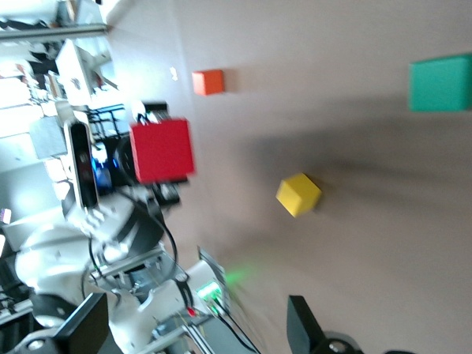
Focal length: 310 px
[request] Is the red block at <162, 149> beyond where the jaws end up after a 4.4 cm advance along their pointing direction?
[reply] Yes.
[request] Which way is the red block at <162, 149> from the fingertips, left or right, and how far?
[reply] The sideways correction needed to align the end effector with the red block at <162, 149> is 30 mm to the left.
